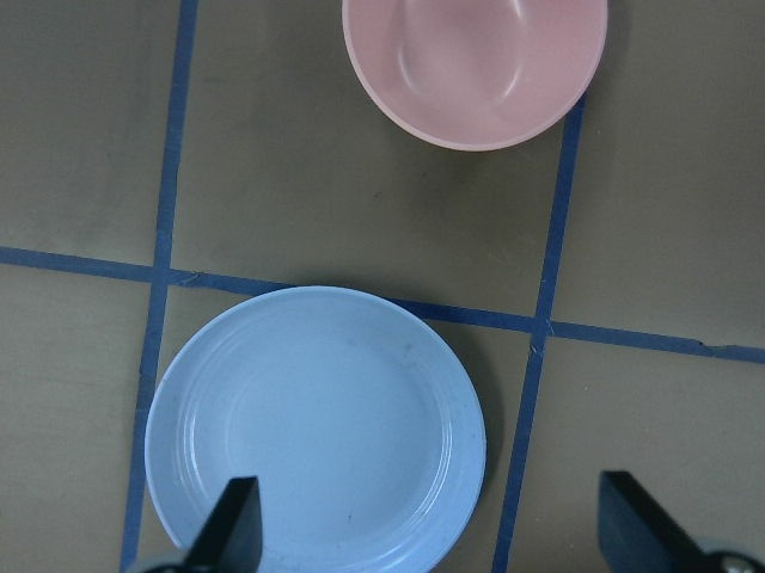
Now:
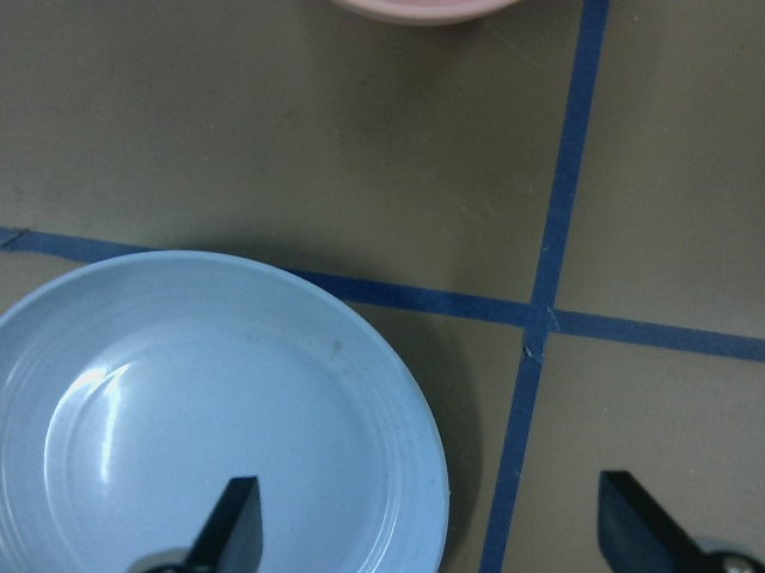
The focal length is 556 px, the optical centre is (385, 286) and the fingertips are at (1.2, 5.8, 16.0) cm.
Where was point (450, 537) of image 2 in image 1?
[485, 475]
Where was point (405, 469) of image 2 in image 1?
[454, 429]
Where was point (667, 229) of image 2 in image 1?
[623, 266]
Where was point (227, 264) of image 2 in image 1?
[341, 294]
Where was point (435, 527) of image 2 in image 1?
[476, 467]
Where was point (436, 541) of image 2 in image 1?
[477, 478]
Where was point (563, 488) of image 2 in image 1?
[560, 443]
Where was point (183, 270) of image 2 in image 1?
[313, 299]
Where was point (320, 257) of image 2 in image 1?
[396, 288]
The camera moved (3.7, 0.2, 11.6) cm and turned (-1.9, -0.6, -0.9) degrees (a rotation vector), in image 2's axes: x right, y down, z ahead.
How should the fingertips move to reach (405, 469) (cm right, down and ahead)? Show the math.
Same point in image 1: (454, 429)
Lens distortion: small
With the camera's turn undone = (454, 429) rotated by (1.9, 0.6, 0.9) degrees = (457, 411)
Parallax in y = 411 − 469 = -58 px
Pixels from centre = 411 − 286 = 125 px
Depth = (focal length × move down − pixels from centre × move ahead) / parallax = (556 × 0.2 − 125 × 11.6) / (-58) = (111.2 − 1450) / (-58) = -1338.8 / (-58) = 23.1 cm
Right of the camera = (x − centre x) × depth / focal length = (405 − 385) × 23.1 / 556 = 0.8 cm
Down from the camera = (y − centre y) × depth / focal length = (469 − 286) × 23.1 / 556 = 7.6 cm
From the fingertips = (right, down, depth) − fingertips = (0.8, 7.6, 23.1) − (1.2, 5.8, 16.0) = (-0.4, 1.8, 7.1) cm
Would the fingertips close on that exact spot? no
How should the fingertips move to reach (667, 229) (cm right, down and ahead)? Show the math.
Same point in image 1: (623, 266)
Lens distortion: small
With the camera's turn undone = (623, 266) rotated by (1.9, 0.6, 0.9) degrees = (631, 251)
Parallax in x = 631 − 667 = -36 px
Pixels from centre = 631 − 385 = 246 px
Depth = (focal length × move right − pixels from centre × move ahead) / parallax = (556 × 3.7 − 246 × 11.6) / (-36) = (2057.2 − 2853.6) / (-36) = -796.4 / (-36) = 22.1 cm
Right of the camera = (x − centre x) × depth / focal length = (667 − 385) × 22.1 / 556 = 11.2 cm
Down from the camera = (y − centre y) × depth / focal length = (229 − 286) × 22.1 / 556 = -2.3 cm
From the fingertips = (right, down, depth) − fingertips = (11.2, -2.3, 22.1) − (1.2, 5.8, 16.0) = (10.0, -8.1, 6.1) cm
Would the fingertips close on that exact spot? no
